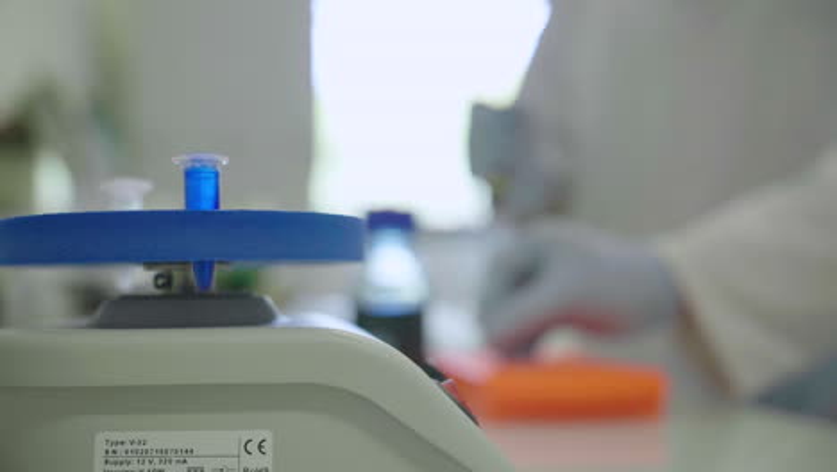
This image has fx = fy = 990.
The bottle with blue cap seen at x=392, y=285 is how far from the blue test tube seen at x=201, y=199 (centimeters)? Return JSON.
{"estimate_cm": 25.1}
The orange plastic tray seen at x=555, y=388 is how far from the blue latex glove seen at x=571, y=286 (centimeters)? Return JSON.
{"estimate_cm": 10.6}
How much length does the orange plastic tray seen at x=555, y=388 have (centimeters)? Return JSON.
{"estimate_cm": 11.0}
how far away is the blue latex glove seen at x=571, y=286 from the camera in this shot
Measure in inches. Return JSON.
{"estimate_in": 22.2}
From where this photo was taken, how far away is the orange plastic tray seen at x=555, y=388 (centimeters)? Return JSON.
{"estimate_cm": 47.0}
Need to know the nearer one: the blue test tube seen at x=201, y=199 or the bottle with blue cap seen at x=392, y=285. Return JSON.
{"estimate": "blue test tube"}
